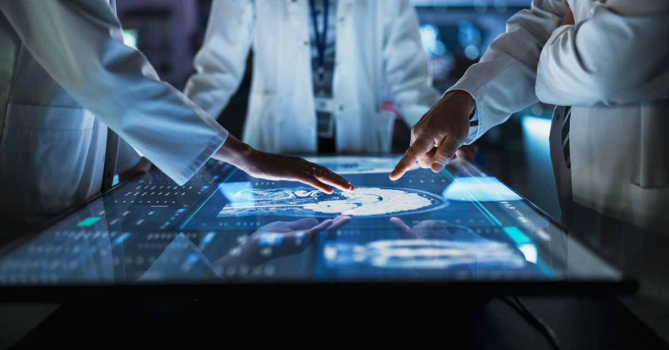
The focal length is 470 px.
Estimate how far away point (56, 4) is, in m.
0.48
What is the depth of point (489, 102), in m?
0.60
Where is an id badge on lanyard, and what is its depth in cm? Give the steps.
Position in the image: (324, 117)
Endpoints: (322, 97), (326, 137)
Apparent span = √((326 - 322)² + (137 - 97)²) = 40 px
Physical span ≈ 9.0 cm
Distance from the camera = focal length · physical span / apparent span = 470 · 9.0 / 40 = 105.8 cm
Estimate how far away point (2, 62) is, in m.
0.53
